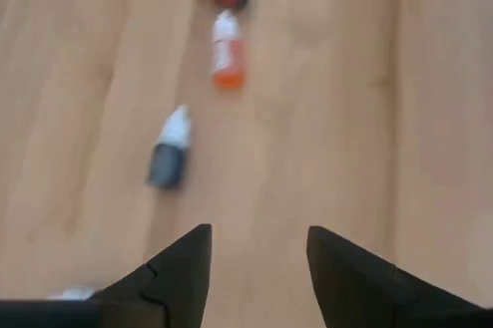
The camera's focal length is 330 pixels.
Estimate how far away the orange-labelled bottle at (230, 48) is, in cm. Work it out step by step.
True size ≈ 1.9 cm
Edges: (213, 48), (243, 48)
Apparent size = 243 − 213 = 30 px
Depth = focal length × true size ÷ apparent size = 330 × 1.9 ÷ 30 = 20.9 cm
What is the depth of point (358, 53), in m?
0.21
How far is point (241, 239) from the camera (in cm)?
18.4
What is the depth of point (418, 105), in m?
0.20
